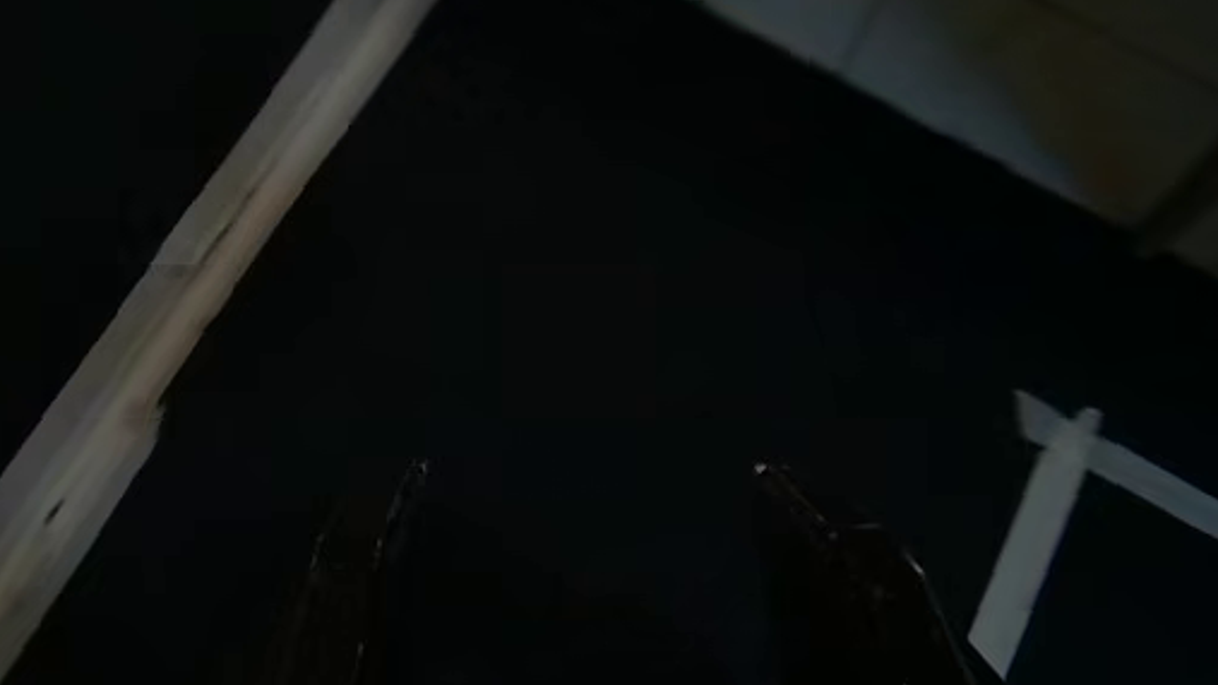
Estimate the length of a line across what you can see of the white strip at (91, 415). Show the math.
Actual size ≈ 6.7 cm
Endpoints: (61, 394), (148, 454)
Size in the image = sqrt((148 - 61)^2 + (454 - 394)^2) = 106 px
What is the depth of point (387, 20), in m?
0.730
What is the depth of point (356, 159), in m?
0.690
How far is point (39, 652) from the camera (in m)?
0.561
